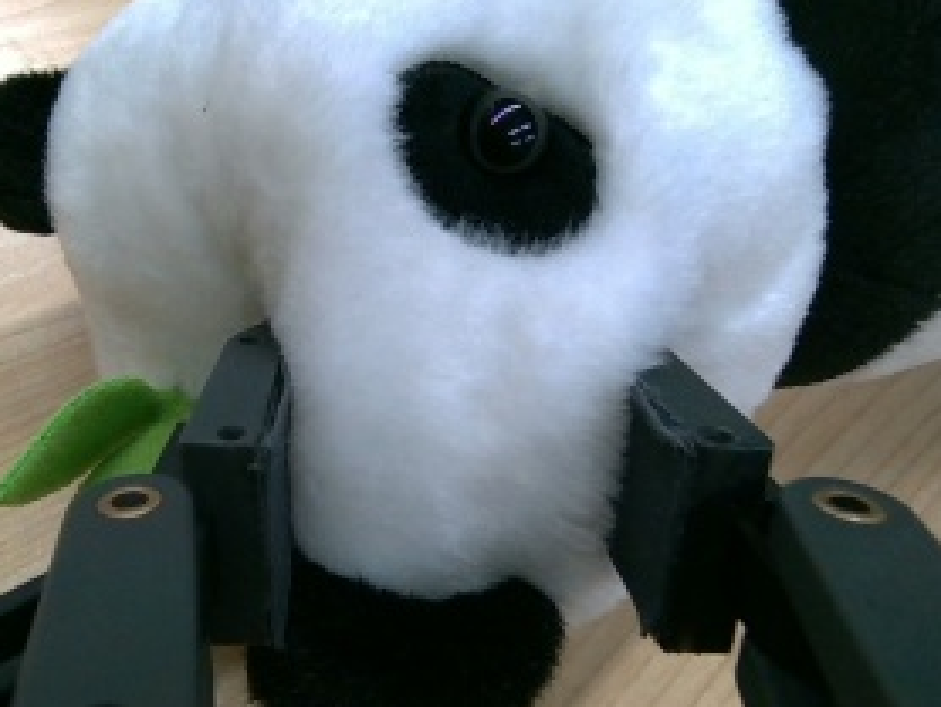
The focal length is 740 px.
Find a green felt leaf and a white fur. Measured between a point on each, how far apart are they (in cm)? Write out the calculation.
Green felt leaf: at (110, 431), depth ≈ 10.7 cm
White fur: at (242, 214), depth ≈ 9.6 cm
Difference in the image plane ≈ 3.6 cm
Depth difference = 10.7 − 9.6 = 1.1 cm
Distance = √(difference in the image plane² + depth difference²) = √(3.6² + 1.1²) = 3.8 cm
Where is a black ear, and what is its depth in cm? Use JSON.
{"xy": [15, 103], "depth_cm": 10.5}
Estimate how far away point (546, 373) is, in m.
0.085
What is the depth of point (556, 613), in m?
0.097
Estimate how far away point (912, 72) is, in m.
0.097
